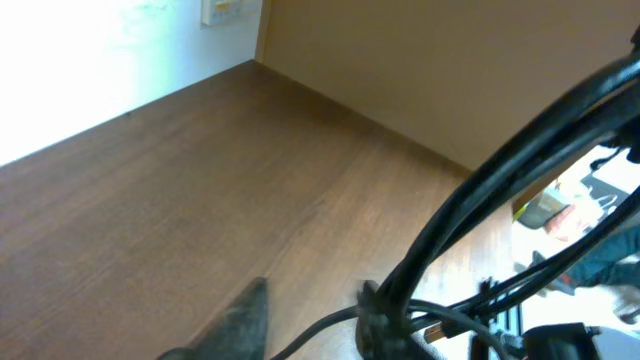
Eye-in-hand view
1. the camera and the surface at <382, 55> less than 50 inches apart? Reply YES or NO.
YES.
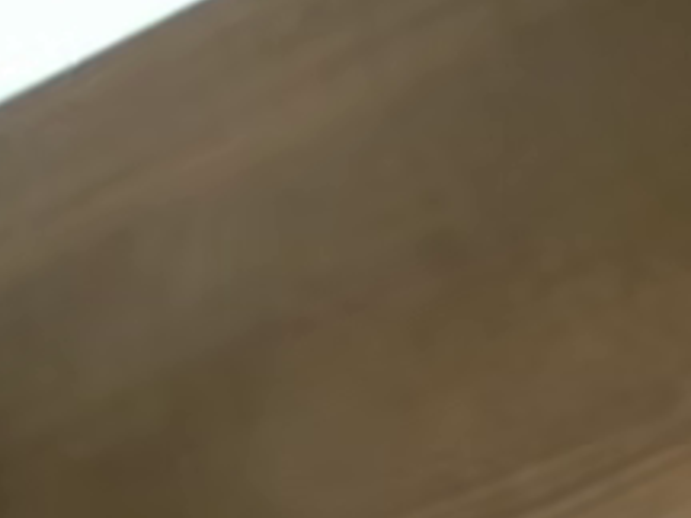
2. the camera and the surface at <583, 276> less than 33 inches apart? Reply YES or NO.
YES.
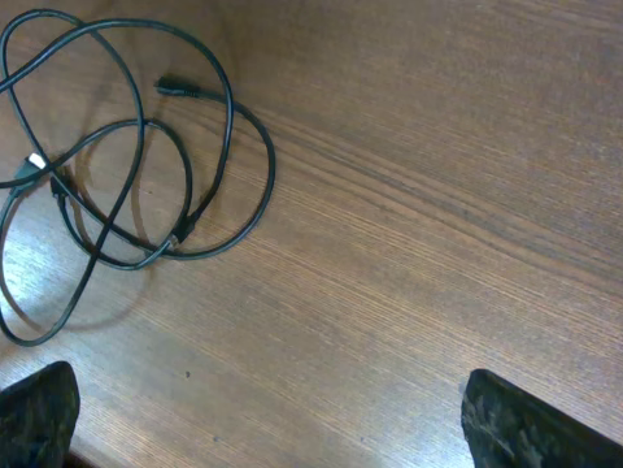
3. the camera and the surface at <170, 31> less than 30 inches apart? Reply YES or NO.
YES.
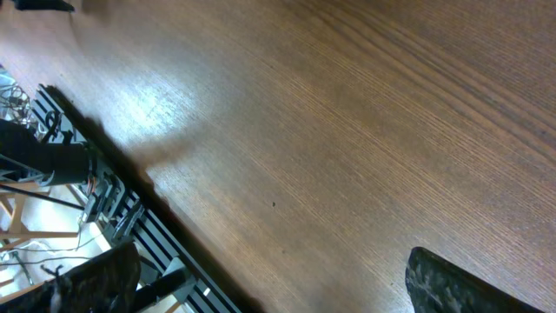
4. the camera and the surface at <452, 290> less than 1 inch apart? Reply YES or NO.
NO.
